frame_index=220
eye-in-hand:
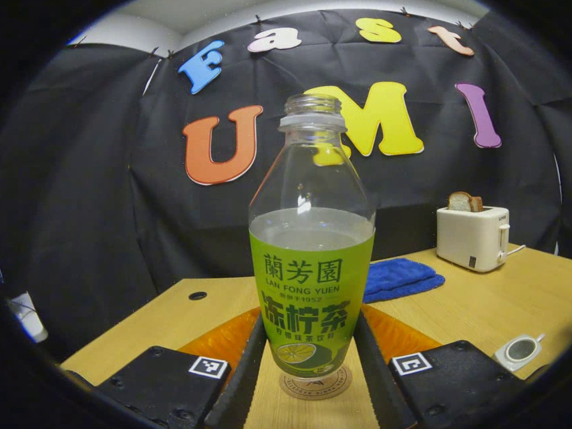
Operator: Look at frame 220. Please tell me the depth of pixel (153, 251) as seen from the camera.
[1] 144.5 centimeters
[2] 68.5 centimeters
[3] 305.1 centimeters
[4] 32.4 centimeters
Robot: 2
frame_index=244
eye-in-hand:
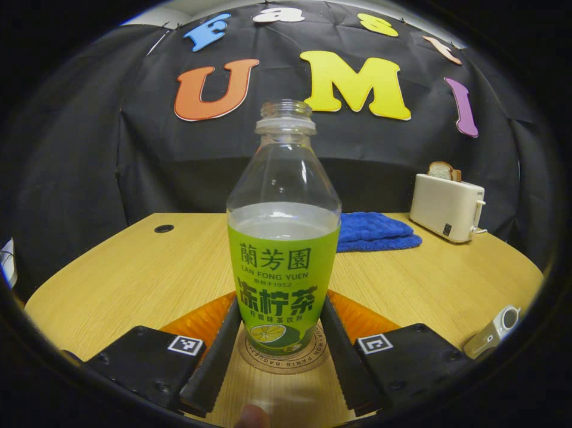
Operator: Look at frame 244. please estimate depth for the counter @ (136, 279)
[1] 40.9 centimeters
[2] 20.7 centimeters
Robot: 2
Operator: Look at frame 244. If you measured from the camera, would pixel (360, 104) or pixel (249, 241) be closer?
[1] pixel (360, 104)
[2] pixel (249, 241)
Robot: 2
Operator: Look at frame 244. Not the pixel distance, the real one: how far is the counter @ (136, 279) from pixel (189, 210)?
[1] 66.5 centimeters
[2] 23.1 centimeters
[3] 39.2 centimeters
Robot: 3
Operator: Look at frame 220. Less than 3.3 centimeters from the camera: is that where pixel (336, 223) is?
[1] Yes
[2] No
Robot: 2
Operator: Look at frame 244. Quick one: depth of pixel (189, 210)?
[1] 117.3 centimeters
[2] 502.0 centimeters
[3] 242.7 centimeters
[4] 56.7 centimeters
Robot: 4
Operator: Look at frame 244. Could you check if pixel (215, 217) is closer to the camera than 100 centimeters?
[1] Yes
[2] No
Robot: 1
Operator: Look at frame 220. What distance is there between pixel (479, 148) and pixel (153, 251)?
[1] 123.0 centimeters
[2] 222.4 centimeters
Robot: 1
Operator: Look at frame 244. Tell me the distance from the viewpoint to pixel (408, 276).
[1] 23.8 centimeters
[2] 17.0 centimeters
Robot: 1
